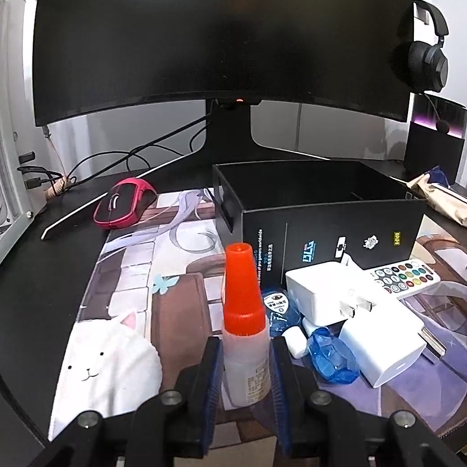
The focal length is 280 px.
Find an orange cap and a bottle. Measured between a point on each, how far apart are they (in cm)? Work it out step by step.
Orange cap: pixel (244, 316), depth: about 10.5 cm
Bottle: pixel (244, 340), depth: about 10.9 cm
Offset in the image plane: about 1.0 cm
Depth offset = 10.9 - 10.5 = 0.4 cm
Straight-line distance = sqrt(offset in the image plane^2 + depth offset^2) = sqrt(1.0^2 + 0.4^2) = 1.1 cm
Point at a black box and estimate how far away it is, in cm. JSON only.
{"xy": [299, 212], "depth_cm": 18.1}
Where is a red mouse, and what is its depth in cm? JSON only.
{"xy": [124, 204], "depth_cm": 29.8}
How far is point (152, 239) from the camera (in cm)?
28.4
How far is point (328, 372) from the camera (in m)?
0.140
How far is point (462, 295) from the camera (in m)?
0.206
